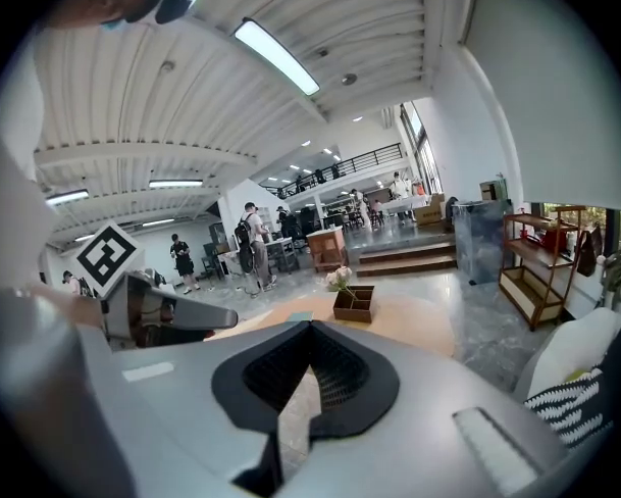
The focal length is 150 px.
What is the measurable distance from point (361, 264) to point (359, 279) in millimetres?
377

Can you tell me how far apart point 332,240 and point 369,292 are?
2029 mm

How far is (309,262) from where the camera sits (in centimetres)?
360.7

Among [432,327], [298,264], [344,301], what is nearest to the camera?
[432,327]

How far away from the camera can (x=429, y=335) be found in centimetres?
45.8

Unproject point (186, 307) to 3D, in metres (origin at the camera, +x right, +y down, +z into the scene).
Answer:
(-0.121, 0.058, 0.121)

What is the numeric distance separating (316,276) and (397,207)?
9.789 feet

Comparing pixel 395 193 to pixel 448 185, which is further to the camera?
pixel 395 193

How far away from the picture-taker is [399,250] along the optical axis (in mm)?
2337

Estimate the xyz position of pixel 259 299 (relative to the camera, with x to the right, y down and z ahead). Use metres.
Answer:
(-0.856, 0.853, 2.466)

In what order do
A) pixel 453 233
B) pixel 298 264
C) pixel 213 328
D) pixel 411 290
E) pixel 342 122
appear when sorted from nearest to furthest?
pixel 213 328, pixel 411 290, pixel 453 233, pixel 342 122, pixel 298 264

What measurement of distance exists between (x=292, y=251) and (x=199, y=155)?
9.407 feet

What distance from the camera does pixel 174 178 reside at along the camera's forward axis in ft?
9.181

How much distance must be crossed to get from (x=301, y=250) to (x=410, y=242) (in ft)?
8.897

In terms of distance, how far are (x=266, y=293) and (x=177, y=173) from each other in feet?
11.228

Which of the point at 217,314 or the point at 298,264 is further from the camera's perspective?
the point at 298,264

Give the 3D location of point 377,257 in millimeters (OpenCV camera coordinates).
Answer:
(1105, 146, 2415)

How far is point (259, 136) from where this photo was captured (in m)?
2.626

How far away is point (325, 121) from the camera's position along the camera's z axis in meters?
2.302

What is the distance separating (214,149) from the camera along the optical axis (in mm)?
2517

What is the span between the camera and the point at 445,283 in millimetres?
1388

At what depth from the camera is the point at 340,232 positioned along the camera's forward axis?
2.794m

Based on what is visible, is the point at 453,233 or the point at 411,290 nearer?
the point at 411,290
